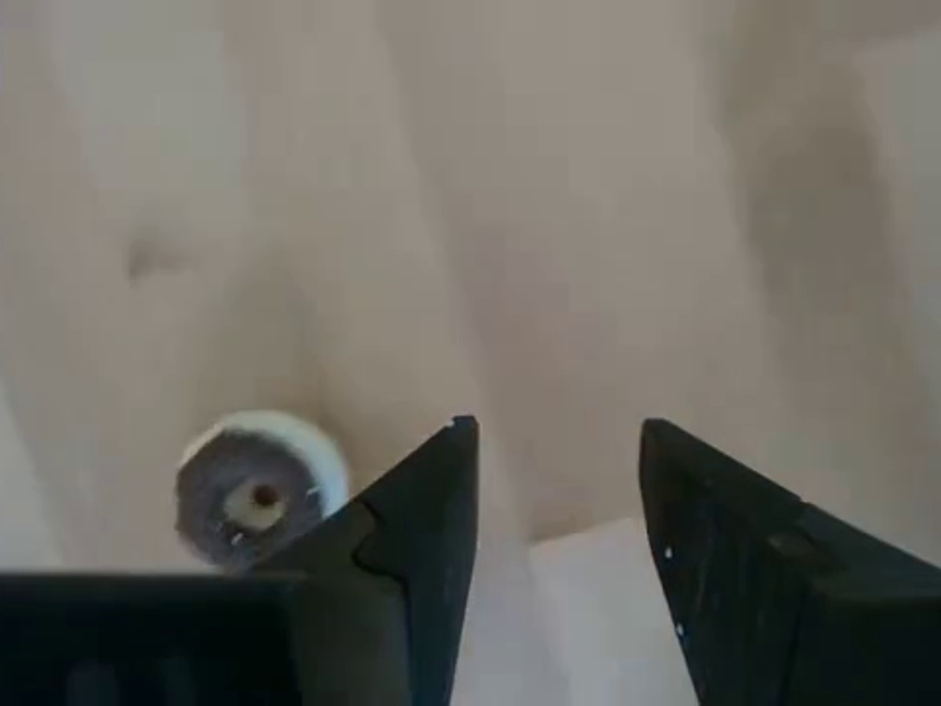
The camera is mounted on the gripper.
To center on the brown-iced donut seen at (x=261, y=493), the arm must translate left.
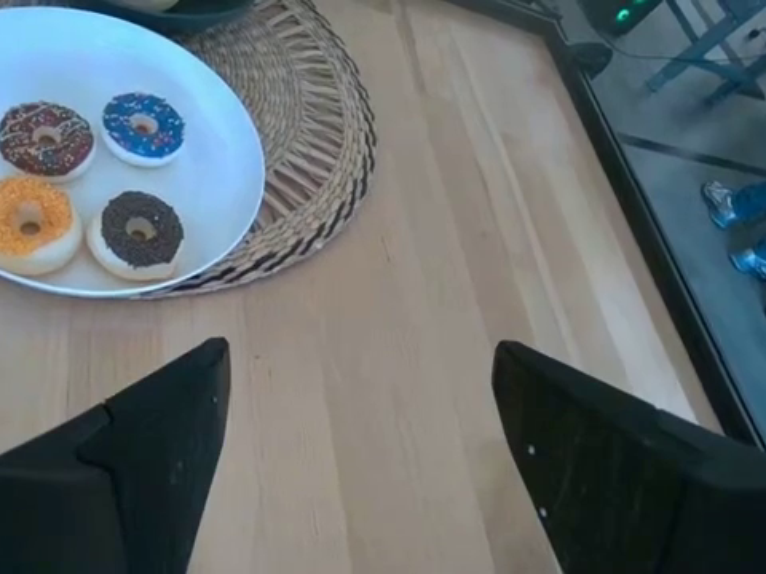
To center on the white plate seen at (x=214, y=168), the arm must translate left.
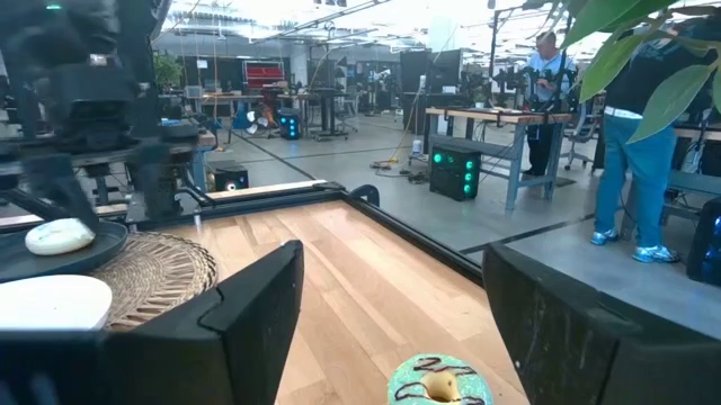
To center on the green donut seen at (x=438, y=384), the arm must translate right.
